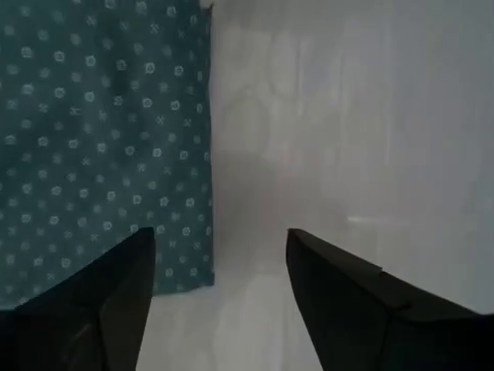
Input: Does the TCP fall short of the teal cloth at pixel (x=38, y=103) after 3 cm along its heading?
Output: Yes.
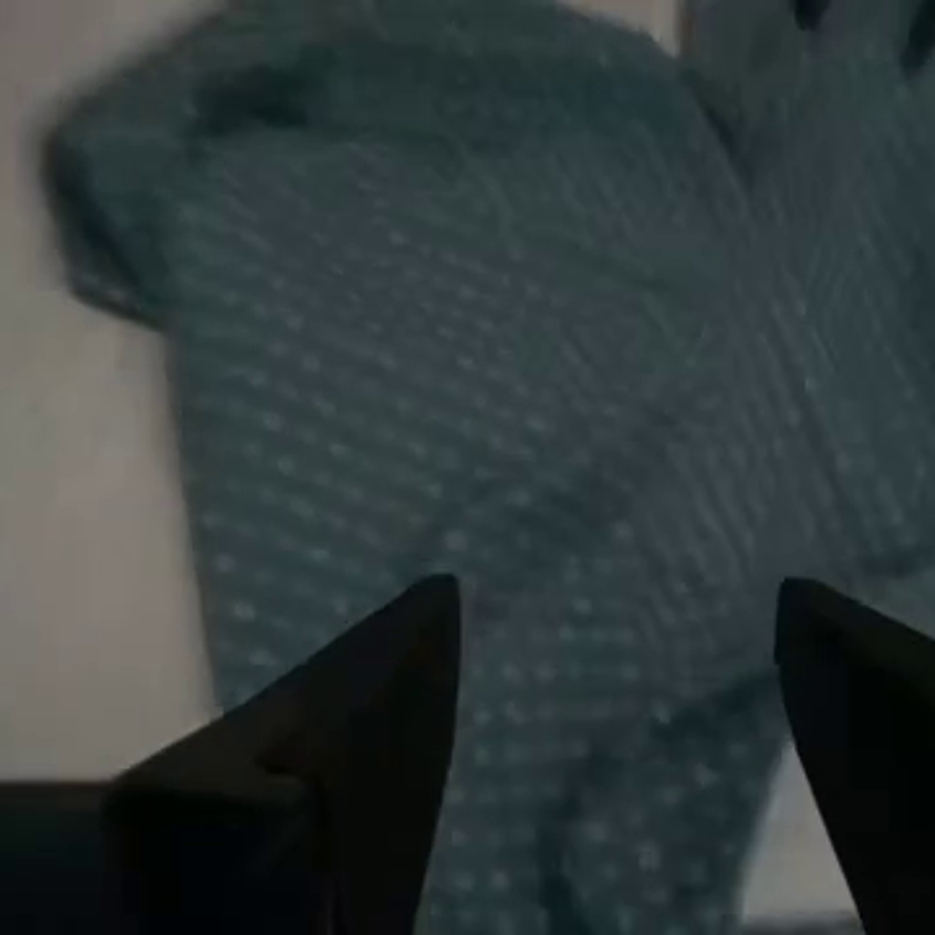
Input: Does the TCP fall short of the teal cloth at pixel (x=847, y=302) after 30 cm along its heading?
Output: No.
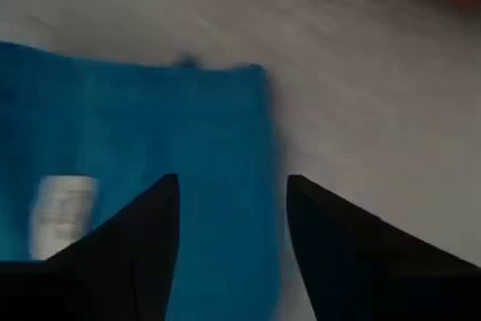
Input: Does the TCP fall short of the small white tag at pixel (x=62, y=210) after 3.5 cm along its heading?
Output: Yes.
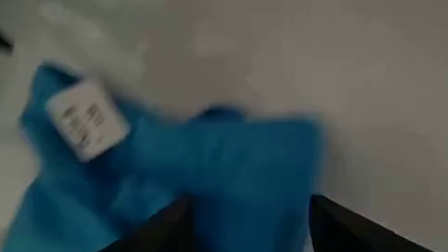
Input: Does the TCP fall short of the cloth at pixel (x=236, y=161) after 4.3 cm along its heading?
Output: Yes.
